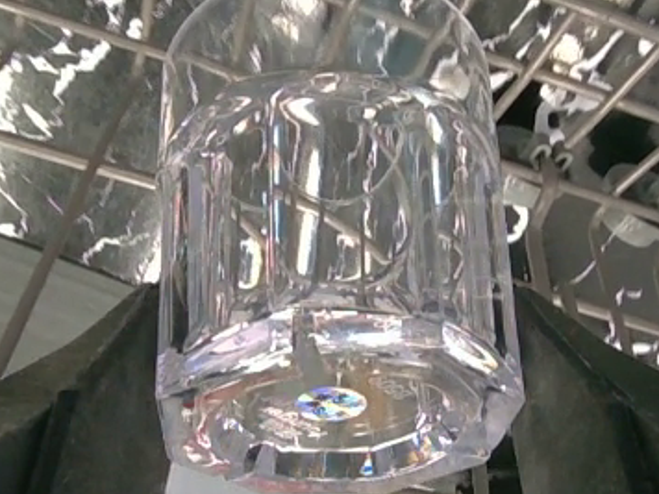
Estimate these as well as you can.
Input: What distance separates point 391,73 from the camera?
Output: Measured from the camera, point 391,73 is 13.5 centimetres away.
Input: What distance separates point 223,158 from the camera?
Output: Measured from the camera, point 223,158 is 12.7 centimetres away.
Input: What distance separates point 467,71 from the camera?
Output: Measured from the camera, point 467,71 is 14.5 centimetres away.
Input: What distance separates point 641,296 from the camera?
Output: Measured from the camera, point 641,296 is 34.9 centimetres away.
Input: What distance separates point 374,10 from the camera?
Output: Measured from the camera, point 374,10 is 14.0 centimetres away.
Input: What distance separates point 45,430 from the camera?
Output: Measured from the camera, point 45,430 is 8.3 centimetres away.
